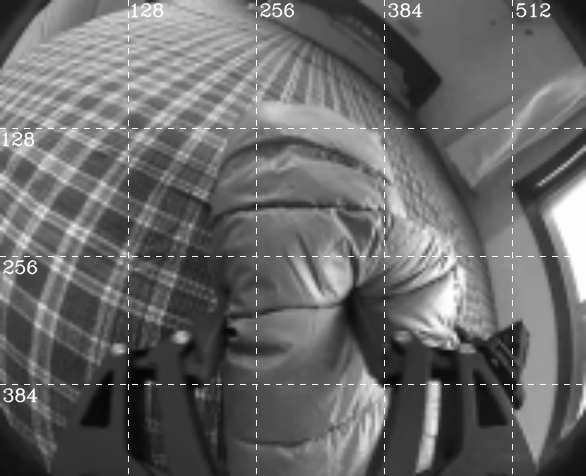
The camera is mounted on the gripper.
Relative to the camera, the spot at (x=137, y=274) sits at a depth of 10.8cm.
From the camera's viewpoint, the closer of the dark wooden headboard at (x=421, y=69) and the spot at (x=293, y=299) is the spot at (x=293, y=299).
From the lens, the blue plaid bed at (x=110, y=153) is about 12.0cm away.
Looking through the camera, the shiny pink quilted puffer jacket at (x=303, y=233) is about 8.9cm away.
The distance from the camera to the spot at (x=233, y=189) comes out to 10.1cm.
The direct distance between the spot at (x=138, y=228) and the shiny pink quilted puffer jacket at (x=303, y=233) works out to 10.5cm.
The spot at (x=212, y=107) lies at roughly 20.1cm from the camera.
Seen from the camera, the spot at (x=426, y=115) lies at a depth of 128.5cm.
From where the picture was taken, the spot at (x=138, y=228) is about 11.8cm away.
